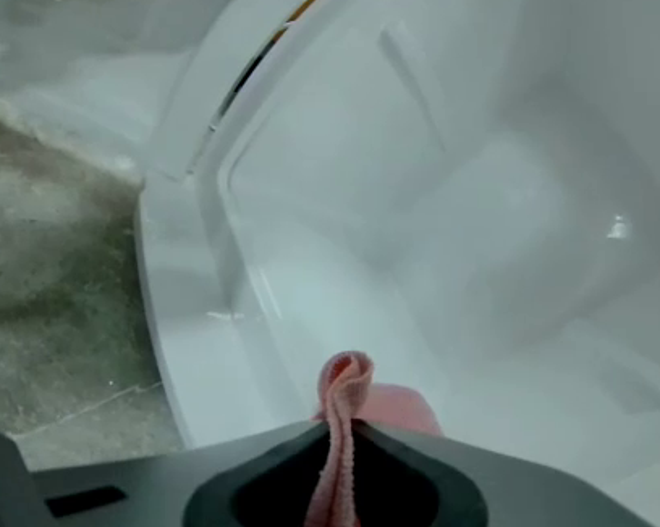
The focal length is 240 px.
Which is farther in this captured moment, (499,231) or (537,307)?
(499,231)

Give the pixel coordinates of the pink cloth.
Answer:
(345,382)

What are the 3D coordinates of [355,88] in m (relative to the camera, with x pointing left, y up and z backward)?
(-0.015, 0.115, -0.146)

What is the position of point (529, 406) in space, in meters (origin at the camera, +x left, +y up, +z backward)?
(-0.169, -0.115, -0.144)

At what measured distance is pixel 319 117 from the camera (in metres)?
0.16

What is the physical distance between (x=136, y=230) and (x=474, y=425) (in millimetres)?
316

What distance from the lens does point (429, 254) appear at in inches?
9.01

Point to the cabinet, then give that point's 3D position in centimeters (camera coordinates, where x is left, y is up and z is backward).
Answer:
(524, 220), at (-16.6, 4.3, -17.6)

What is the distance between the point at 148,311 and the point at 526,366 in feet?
0.92

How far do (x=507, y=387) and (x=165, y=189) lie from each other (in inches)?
12.50

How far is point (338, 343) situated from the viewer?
0.16 meters

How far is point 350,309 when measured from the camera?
0.634 feet

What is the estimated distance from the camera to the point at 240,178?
0.17m

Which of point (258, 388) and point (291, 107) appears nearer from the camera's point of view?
point (258, 388)

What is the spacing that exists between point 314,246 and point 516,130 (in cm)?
21.7

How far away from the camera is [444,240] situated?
0.22 meters

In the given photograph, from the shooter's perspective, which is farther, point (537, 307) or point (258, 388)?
point (537, 307)

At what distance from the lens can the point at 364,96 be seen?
6.00 inches

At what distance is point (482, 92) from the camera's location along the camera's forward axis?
0.547 feet
